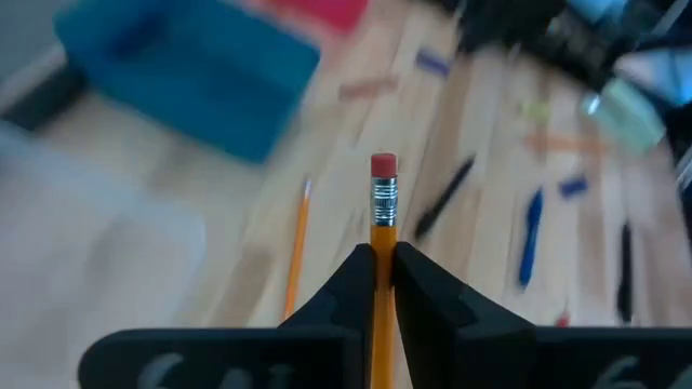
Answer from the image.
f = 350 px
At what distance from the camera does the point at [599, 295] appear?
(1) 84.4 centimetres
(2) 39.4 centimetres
(2)
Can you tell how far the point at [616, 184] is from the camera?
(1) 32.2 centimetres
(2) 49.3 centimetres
(2)
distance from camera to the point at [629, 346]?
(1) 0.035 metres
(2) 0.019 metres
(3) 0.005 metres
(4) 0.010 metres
(1)
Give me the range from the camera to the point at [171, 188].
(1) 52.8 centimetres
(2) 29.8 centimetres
(2)
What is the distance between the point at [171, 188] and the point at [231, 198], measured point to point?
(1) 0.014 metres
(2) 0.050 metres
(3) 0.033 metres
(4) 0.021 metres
(2)
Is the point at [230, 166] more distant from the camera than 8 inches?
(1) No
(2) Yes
(2)
